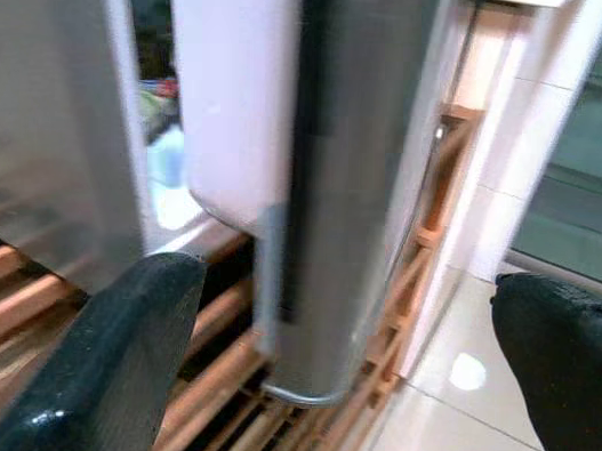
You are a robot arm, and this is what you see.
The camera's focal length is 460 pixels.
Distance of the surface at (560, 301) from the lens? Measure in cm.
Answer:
7.7 cm
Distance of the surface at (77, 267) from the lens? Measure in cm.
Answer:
23.9 cm
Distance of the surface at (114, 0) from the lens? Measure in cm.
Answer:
15.4 cm
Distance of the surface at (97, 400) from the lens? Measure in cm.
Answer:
5.8 cm
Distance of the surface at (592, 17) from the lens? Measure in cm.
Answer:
89.2 cm
